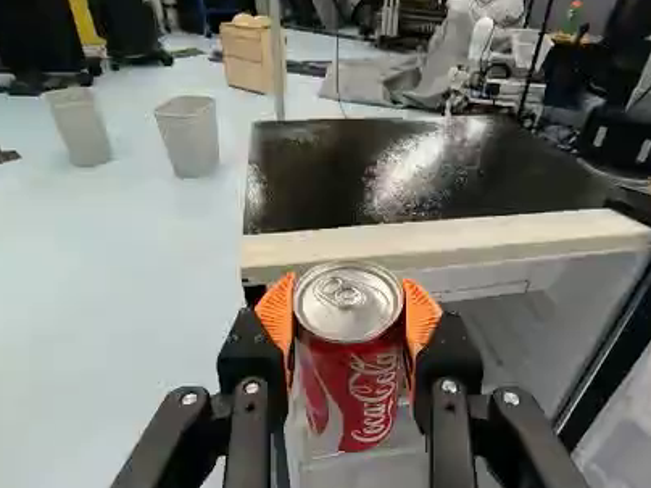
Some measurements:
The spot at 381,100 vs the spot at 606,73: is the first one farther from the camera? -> yes
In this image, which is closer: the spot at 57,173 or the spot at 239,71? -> Going with the spot at 57,173.
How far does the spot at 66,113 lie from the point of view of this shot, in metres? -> Approximately 2.17 m.
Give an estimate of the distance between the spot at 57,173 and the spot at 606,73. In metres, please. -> Somewhere around 3.34 m.
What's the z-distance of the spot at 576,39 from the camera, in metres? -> Maybe 2.16 m.
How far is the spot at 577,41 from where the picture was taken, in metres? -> Roughly 2.16 m from the viewpoint.
